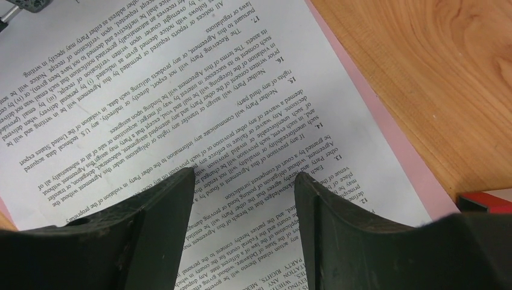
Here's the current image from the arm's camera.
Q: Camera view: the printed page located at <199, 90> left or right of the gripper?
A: left
